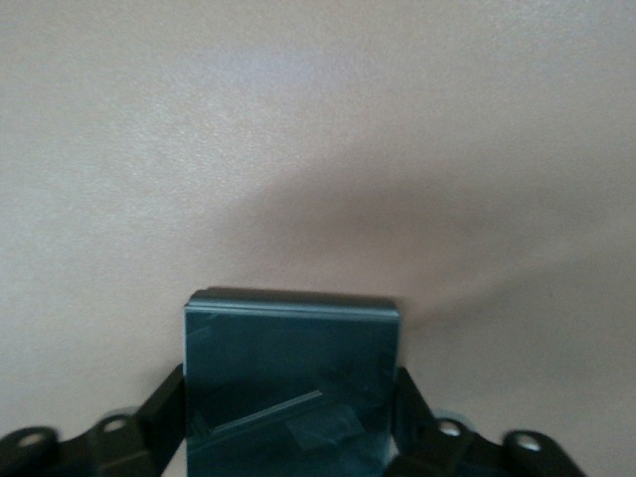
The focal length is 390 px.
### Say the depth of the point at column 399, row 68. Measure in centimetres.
13.1

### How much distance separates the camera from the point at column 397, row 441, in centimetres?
13.2

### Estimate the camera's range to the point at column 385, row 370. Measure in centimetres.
13.0

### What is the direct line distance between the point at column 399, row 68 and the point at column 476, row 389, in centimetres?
12.2

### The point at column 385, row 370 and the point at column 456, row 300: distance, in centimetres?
3.8

